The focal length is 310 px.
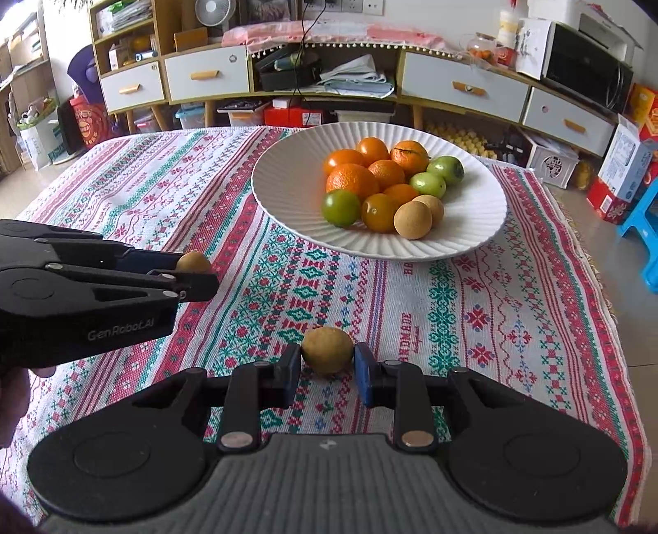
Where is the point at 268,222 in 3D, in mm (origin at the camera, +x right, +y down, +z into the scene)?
(-49, -48, 251)

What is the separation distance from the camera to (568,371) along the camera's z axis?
152mm

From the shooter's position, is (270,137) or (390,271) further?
(270,137)

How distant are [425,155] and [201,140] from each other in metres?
0.294

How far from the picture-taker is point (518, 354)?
0.166 m

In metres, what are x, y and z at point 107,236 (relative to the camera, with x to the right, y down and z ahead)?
(-0.215, -0.042, 0.243)

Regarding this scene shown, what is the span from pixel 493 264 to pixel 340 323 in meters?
0.135

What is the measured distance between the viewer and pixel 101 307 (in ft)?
0.267

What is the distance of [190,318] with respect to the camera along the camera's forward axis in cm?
18.9

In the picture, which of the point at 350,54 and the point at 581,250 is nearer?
the point at 581,250

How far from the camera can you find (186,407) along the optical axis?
0.065m

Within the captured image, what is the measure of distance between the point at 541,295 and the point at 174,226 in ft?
1.020

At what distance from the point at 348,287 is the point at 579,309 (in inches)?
7.68

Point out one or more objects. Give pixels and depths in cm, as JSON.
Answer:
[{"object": "white ribbed plate", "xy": [472, 229], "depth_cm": 20.0}]

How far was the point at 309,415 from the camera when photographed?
0.151 meters

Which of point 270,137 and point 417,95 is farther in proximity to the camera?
point 417,95

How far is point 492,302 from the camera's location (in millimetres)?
189

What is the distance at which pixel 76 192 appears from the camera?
1.015 feet
